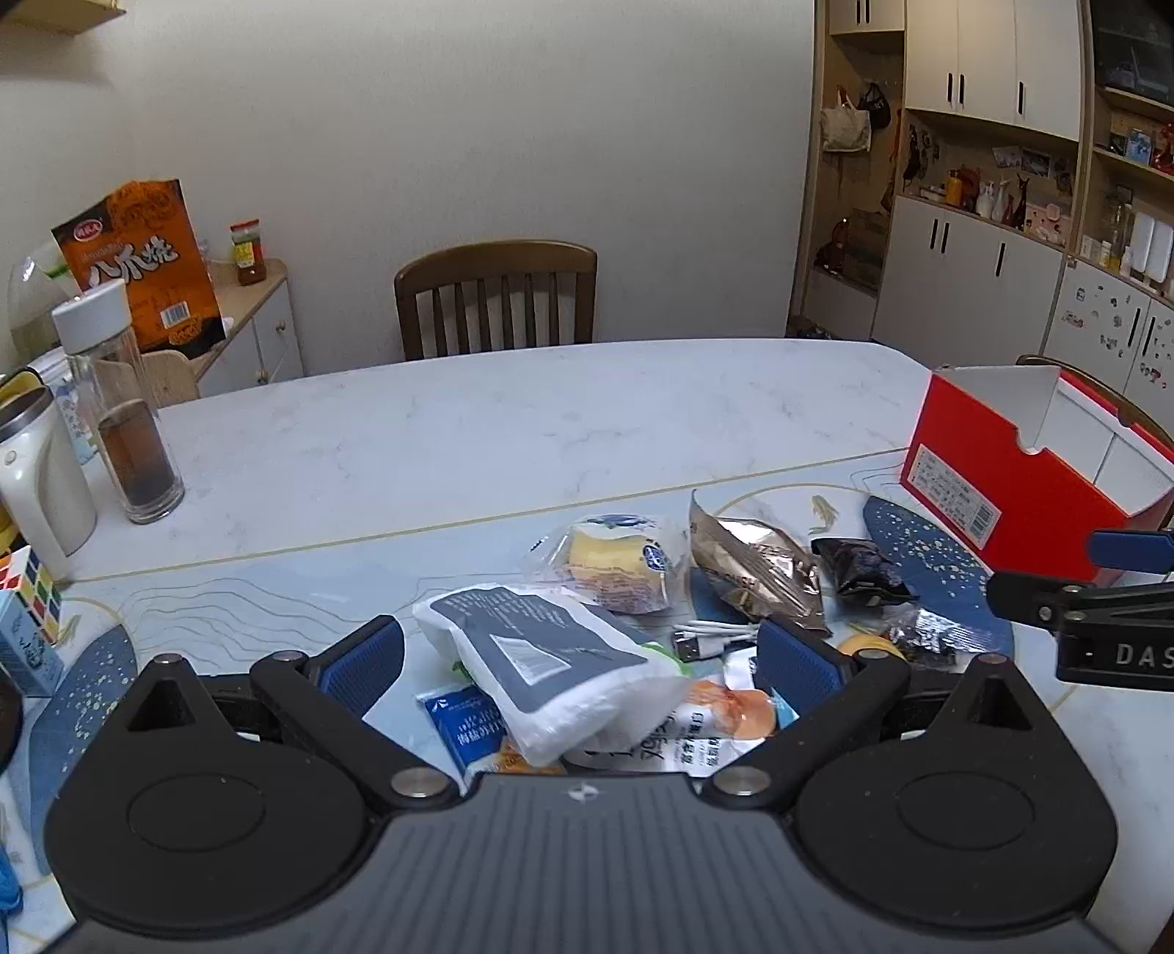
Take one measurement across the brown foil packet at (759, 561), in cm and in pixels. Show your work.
Real size ~ 4.8 cm
Opposite edges: (743, 609), (772, 526)
Size in the image = sqrt((772 - 743)**2 + (609 - 526)**2) = 88 px
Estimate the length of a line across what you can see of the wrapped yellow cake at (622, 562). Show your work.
Real size ~ 8.1 cm
Opposite edges: (539, 548), (680, 572)
Size in the image = sqrt((680 - 539)**2 + (572 - 548)**2) = 143 px
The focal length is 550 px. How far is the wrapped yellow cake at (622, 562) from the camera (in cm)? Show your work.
Depth = focal length * real size / size in the image = 550 * 8.1 / 143 = 31.2 cm
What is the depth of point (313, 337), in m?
1.10
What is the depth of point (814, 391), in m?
0.57
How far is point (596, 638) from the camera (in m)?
0.21
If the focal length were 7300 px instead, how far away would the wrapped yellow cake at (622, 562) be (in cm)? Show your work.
Depth = focal length * real size / size in the image = 7300 * 8.1 / 143 = 413.5 cm
